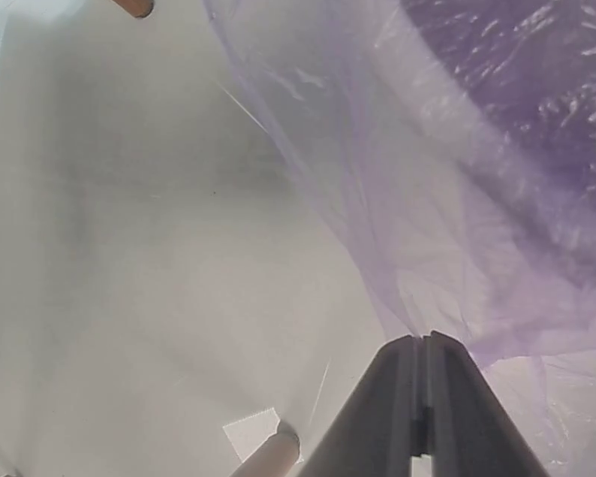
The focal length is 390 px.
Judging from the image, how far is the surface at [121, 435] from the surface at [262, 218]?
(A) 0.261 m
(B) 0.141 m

(A)

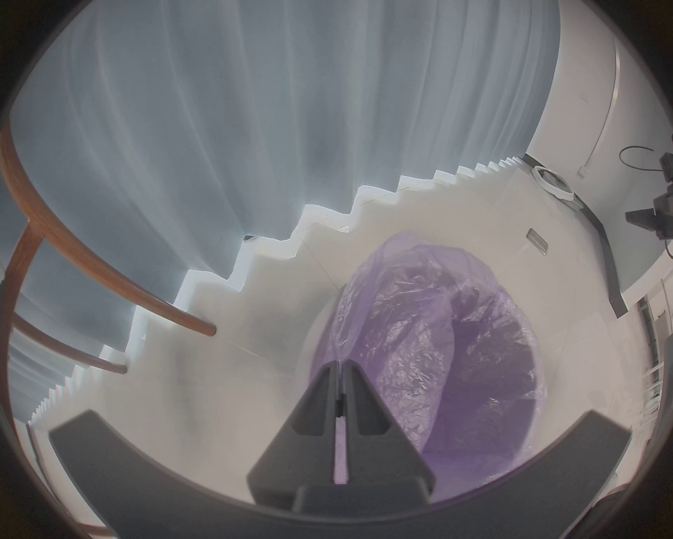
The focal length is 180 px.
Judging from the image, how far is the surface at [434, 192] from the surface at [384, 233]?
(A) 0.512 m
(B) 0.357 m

(B)

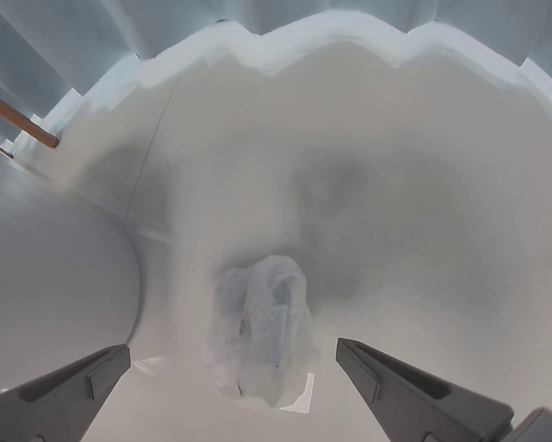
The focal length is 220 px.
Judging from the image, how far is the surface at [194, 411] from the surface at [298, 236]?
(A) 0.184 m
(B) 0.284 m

(A)

